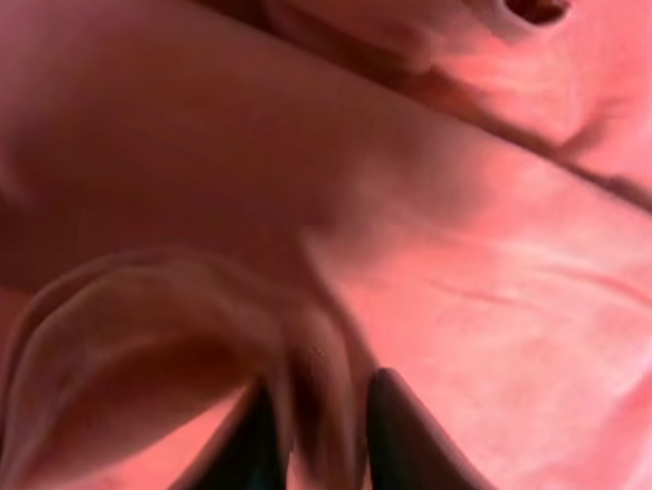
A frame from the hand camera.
Relative to the jaws, the side-to-side position of the cloth seen at (540,196) is 0.056 m to the right.
The cloth seen at (540,196) has a depth from the camera of 0.141 m.
Aligning the fingers with the cloth seen at (540,196), as seen in the wrist camera, takes a vertical move of 0.013 m up.
